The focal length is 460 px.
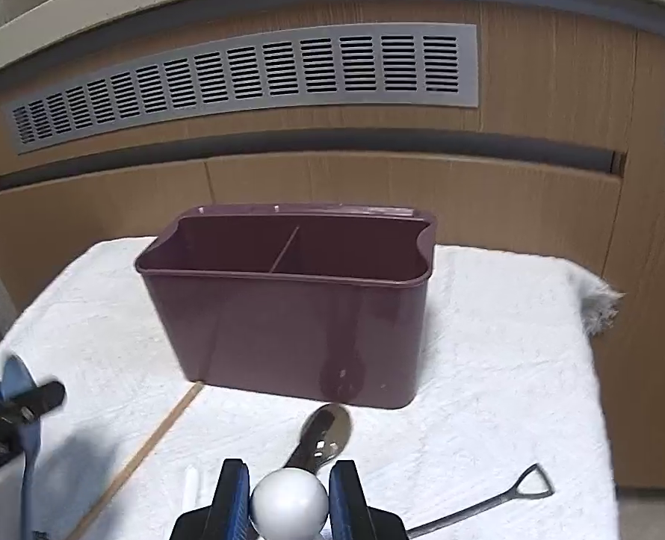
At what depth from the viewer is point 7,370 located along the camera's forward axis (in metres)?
0.21

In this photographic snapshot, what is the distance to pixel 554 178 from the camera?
0.41 meters

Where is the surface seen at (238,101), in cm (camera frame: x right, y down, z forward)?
(-9.1, -17.6, 44.6)

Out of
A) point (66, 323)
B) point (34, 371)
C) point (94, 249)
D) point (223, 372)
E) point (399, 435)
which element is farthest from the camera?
point (94, 249)

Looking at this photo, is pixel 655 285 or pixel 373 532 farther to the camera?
pixel 655 285

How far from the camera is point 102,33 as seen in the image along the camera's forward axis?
42.4 cm

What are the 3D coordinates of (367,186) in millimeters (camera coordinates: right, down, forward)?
(37, -87, 469)

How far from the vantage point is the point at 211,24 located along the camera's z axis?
40.4 cm

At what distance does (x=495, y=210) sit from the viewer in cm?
44.5

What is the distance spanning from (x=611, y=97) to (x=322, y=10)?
0.896 feet

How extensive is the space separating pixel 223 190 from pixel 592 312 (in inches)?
17.13

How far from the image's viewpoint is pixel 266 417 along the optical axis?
30.1 cm

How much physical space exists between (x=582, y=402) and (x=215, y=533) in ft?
0.97

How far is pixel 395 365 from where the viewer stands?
27.6cm

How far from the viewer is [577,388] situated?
0.977ft

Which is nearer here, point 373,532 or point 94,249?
point 373,532

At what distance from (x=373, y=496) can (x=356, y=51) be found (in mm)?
367

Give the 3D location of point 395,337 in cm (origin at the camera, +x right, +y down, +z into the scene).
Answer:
(3.7, 3.9, 26.3)

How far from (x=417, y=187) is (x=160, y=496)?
36.1 centimetres

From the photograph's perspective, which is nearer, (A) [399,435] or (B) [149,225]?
(A) [399,435]

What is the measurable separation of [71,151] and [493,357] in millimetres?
544

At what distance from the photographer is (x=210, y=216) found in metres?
0.34

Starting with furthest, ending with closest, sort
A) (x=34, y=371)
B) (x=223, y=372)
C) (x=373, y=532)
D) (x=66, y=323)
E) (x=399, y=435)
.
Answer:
(x=66, y=323) > (x=34, y=371) > (x=223, y=372) > (x=399, y=435) > (x=373, y=532)
